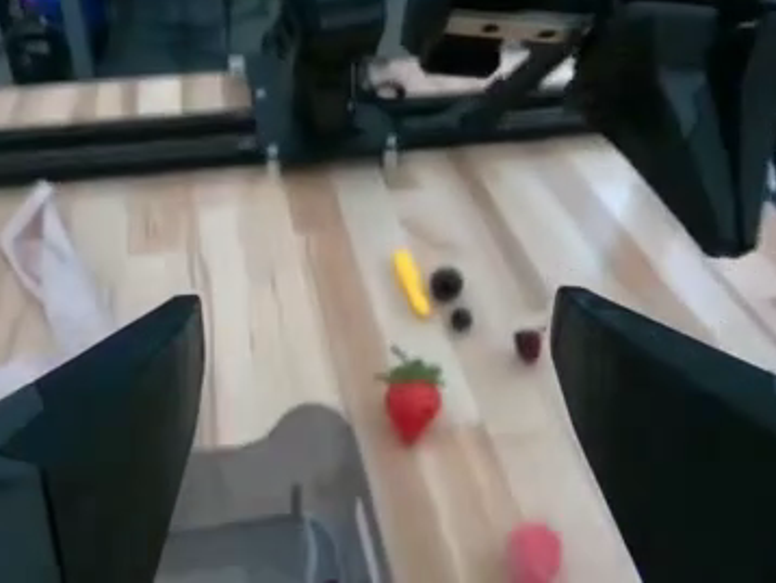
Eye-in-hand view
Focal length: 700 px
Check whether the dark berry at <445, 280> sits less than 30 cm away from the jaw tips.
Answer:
No
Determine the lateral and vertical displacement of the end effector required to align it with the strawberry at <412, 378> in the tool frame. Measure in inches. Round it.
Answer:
It's 2 in to the right and 7 in down in the gripper's frame.
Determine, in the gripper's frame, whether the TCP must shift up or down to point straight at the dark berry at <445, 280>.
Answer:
In gripper coordinates, the vertical direction toward the dark berry at <445, 280> is down.
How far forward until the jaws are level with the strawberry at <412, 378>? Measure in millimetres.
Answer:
About 251 mm.
